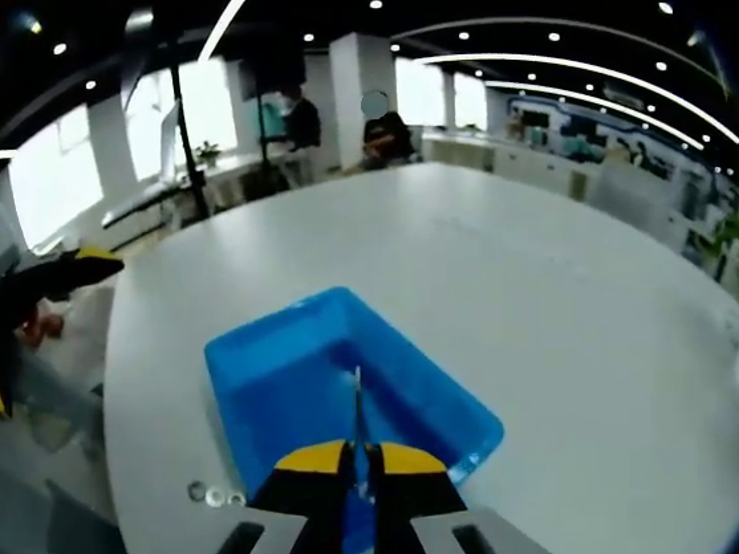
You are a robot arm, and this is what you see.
- Give the range difference of the point at (415,97) relative to the blue container near (329,379).
- approx. 413.7 centimetres
- Ranking the point at (496,251) and the point at (299,465) by distance from the camera, which comes out farther?
- the point at (496,251)
- please estimate depth for the point at (170,408)
- approx. 18.0 centimetres
